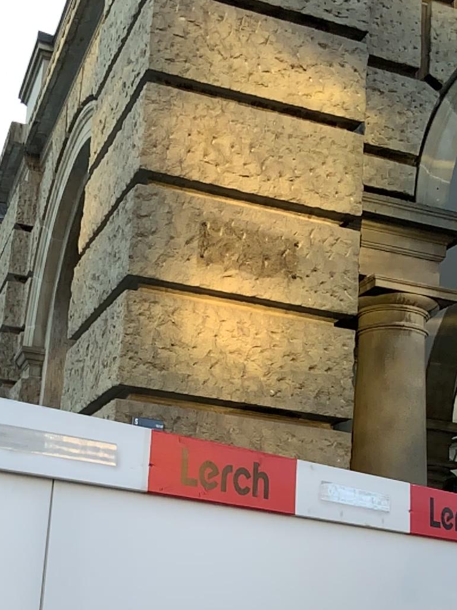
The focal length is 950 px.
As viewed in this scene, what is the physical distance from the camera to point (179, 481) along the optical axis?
2.20m

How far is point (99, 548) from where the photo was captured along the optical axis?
2033mm

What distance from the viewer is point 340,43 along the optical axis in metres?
5.02

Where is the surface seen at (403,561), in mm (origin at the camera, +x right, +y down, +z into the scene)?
(512, 751, 2770)

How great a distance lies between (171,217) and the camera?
4.43 metres

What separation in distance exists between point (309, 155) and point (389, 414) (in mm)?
1371

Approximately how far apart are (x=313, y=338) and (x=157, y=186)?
1.02 meters

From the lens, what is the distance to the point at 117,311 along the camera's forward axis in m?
4.26

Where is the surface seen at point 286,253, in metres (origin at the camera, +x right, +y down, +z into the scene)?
(0.27, -0.24, 4.56)

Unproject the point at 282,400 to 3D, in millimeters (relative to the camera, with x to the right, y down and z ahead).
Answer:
(246, 437, 4336)

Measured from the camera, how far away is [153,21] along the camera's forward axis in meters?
4.75

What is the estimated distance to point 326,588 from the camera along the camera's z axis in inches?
99.1

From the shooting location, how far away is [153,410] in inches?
162

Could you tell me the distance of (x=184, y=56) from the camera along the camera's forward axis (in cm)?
468
